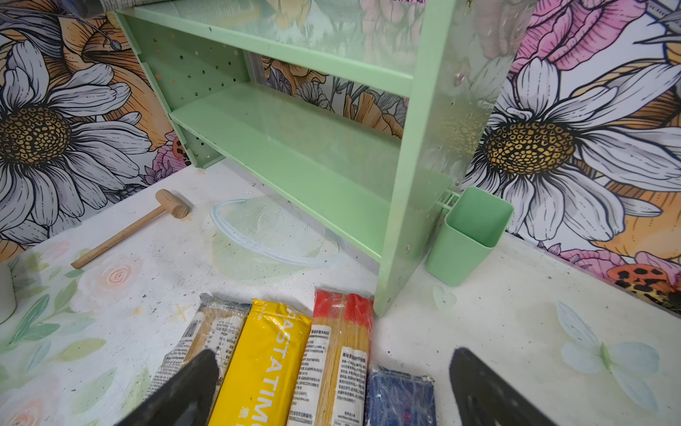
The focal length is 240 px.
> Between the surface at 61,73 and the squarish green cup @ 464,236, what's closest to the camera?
squarish green cup @ 464,236
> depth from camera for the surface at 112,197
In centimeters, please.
53.7
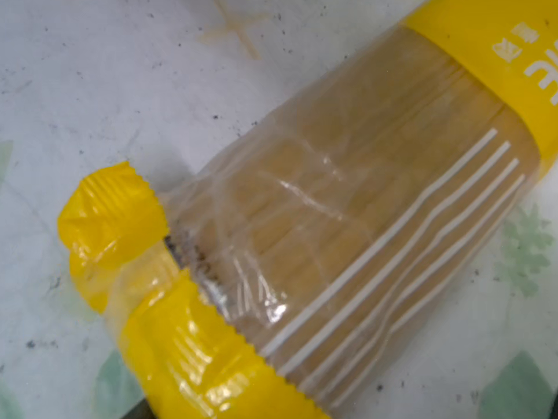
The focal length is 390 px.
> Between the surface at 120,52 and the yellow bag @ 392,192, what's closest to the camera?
yellow bag @ 392,192
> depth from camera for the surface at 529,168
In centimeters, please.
11.2
